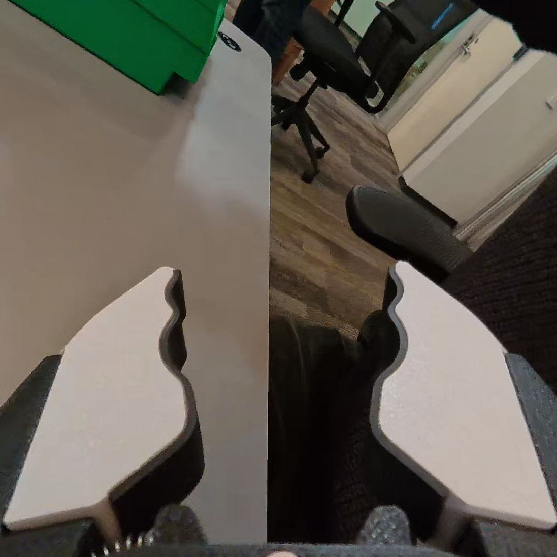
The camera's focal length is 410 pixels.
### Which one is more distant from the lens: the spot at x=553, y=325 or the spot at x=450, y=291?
The spot at x=450, y=291

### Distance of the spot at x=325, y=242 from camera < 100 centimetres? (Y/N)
N

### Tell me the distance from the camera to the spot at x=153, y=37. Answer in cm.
30.1 centimetres

